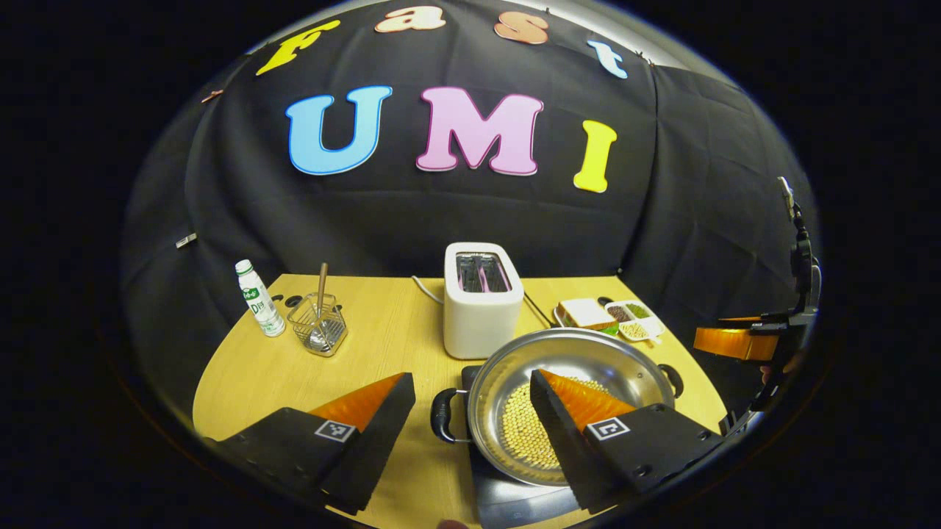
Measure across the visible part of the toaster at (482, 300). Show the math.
Real size ≈ 11.7 cm
Endpoints: (444, 300), (522, 300)
Size in the image = 522 - 444 = 78 px
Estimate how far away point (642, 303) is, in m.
0.507
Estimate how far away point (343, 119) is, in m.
0.451
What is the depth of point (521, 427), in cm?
22.8
